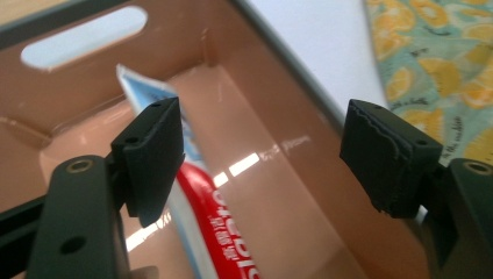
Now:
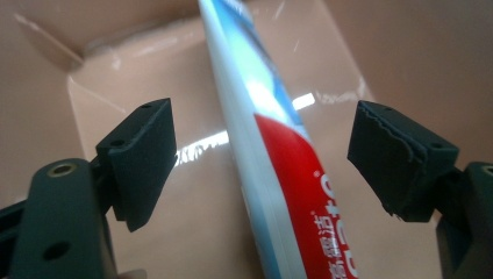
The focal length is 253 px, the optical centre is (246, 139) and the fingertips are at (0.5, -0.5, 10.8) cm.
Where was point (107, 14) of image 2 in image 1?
[67, 104]
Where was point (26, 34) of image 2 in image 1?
[7, 129]
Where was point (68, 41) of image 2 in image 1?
[39, 127]
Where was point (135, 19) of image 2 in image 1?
[89, 102]
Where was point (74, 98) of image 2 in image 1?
[45, 167]
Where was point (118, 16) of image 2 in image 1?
[76, 103]
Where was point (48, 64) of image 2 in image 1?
[24, 146]
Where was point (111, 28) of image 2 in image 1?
[71, 112]
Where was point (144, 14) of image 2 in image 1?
[96, 97]
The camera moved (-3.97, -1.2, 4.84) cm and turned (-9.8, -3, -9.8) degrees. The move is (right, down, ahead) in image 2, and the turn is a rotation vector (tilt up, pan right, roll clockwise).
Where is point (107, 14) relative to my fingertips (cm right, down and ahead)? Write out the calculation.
In image 1: (67, 104)
Lens distortion: small
Corrected for the turn = (67, 104) rotated by (9.8, 3, 9.8) degrees = (90, 31)
Disparity in x = 90 - 107 = -17 px
Pixels from centre = 90 - 246 = -156 px
Depth = (focal length · move right - pixels from centre · move ahead) / disparity = (253 · (-3.97) - (-156) · 4.84) / (-17) = (-1004.41 - (-755.04)) / (-17) = -249.37 / (-17) = 14.7 cm
Right of the camera = (x - centre x) · depth / focal length = (107 - 246) · 14.7 / 253 = -8.1 cm
Down from the camera = (y - centre y) · depth / focal length = (14 - 139) · 14.7 / 253 = -7.3 cm
From the fingertips = (right, down, depth) - fingertips = (-8.1, -7.3, 14.7) - (0.5, -0.5, 10.8) = (-8.6, -6.8, 3.9) cm
Would the fingertips close on that exact spot? no
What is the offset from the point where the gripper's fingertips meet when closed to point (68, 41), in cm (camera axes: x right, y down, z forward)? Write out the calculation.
In image 1: (39, 127)
Lens distortion: small
Corrected for the turn = (39, 127) rotated by (9.8, 3, 9.8) degrees = (62, 50)
Disparity in y = 50 - 41 = 9 px, too small to triangulate
Estimated depth ≈ 14.8 cm
Right of the camera ≈ -10.6 cm
Down from the camera ≈ -5.8 cm
From the fingertips = (right, down, depth) - fingertips = (-10.6, -5.8, 14.8) - (0.5, -0.5, 10.8) = (-11.1, -5.3, 4.0) cm
Would the fingertips close on that exact spot? no
